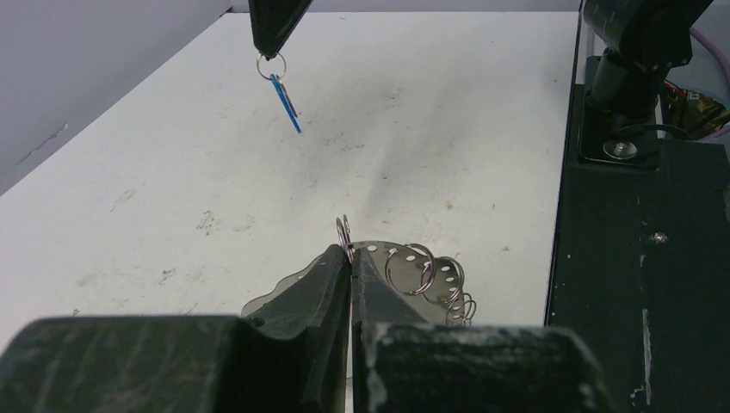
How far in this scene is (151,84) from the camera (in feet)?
2.176

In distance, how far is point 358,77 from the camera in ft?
1.838

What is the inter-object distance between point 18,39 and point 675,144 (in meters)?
0.860

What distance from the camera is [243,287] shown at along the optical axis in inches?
13.99

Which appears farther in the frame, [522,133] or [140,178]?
[140,178]

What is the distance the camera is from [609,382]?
0.837 feet

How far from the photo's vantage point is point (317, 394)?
0.068m

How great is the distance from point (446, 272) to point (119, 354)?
0.317 meters

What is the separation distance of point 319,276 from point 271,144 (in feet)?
1.359

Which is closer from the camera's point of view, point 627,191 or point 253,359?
point 253,359

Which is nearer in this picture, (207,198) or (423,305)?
(423,305)

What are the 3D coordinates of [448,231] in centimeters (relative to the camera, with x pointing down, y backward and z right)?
(2.0, -35.7, 8.2)

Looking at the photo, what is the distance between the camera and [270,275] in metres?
0.359

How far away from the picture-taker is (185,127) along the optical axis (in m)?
0.553

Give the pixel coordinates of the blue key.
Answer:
(284,99)

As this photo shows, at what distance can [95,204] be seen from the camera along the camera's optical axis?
473 millimetres

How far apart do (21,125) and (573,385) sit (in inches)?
30.50

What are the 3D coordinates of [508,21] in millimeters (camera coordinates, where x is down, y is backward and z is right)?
(-304, -592, 233)
